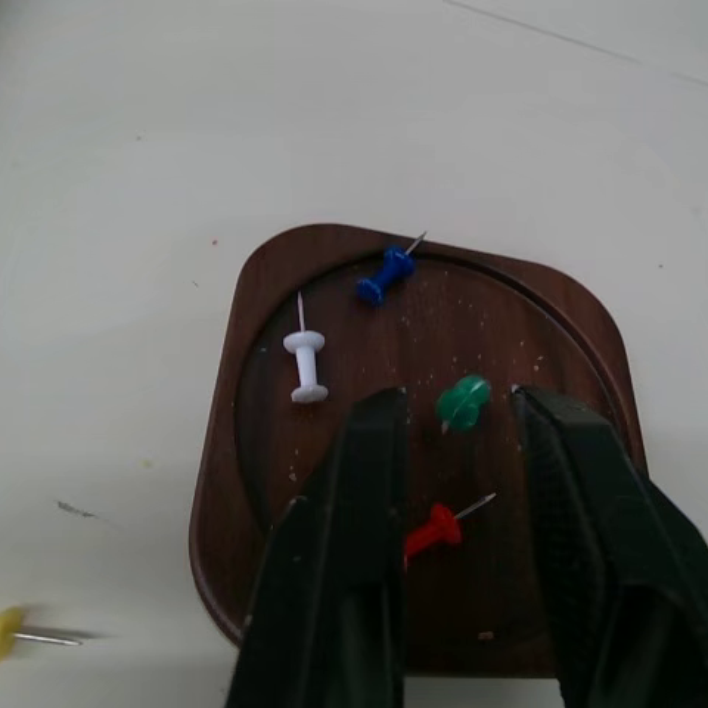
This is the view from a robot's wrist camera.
In this picture, how far from the camera is the green pushpin at (460, 401)? -> around 4.8 inches
What's your best estimate of how long the green pushpin at (460, 401) is? -> around 0.5 inches
